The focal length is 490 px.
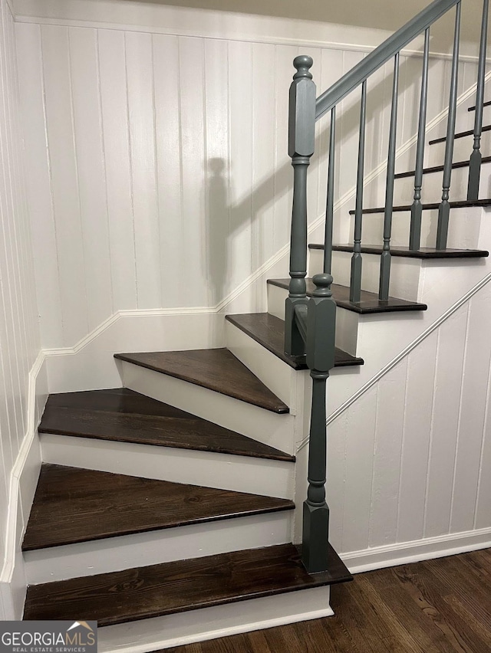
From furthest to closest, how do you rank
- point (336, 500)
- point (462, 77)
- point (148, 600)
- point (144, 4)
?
point (462, 77)
point (144, 4)
point (336, 500)
point (148, 600)

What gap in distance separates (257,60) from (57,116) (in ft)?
3.30

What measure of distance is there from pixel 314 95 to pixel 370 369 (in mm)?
973

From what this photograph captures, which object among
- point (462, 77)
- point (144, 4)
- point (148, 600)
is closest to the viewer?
point (148, 600)

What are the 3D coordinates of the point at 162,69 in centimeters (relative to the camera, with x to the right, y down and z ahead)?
(-39, -122, 231)

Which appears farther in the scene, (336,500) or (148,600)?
(336,500)

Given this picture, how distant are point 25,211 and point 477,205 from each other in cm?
187

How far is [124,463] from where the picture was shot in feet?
6.37

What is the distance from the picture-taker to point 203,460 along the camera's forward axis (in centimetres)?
187

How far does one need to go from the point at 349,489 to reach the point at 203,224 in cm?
145

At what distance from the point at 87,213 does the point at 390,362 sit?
156cm

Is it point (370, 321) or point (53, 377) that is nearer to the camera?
point (370, 321)

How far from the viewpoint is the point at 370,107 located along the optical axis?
2.65 meters

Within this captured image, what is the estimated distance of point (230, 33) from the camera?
2.35m

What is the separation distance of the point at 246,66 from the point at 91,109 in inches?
30.9

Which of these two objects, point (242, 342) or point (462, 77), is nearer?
point (242, 342)

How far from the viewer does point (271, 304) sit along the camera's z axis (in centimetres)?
259

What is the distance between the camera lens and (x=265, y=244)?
2609 mm

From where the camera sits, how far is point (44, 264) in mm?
2332

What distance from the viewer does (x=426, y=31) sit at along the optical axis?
175 cm

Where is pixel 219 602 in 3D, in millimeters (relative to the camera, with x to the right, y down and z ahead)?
(-82, 880, 1555)

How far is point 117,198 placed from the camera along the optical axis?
7.78 ft

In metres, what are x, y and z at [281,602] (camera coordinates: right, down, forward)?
(0.12, 0.94, 1.66)
